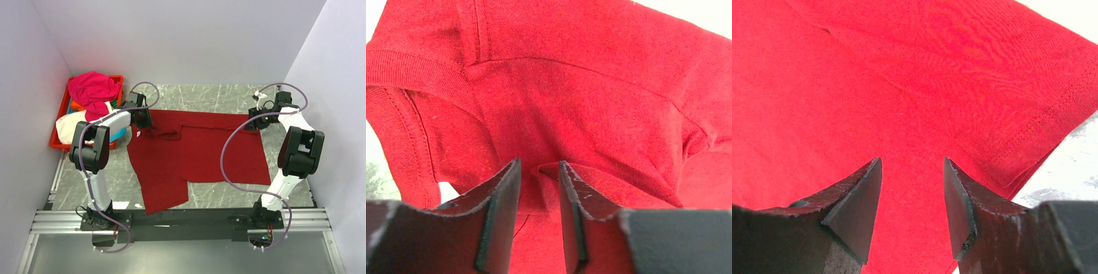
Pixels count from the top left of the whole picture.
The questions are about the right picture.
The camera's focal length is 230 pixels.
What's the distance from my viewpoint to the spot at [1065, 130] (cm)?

Around 17.4 centimetres.

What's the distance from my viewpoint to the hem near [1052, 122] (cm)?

Around 17.5 centimetres.

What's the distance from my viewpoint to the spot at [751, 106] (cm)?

Around 27.5 centimetres.

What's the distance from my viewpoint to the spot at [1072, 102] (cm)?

Around 16.7 centimetres.

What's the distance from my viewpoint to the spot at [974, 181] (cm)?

Around 10.3 centimetres.

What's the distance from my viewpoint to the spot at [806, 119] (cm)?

Around 25.2 centimetres.

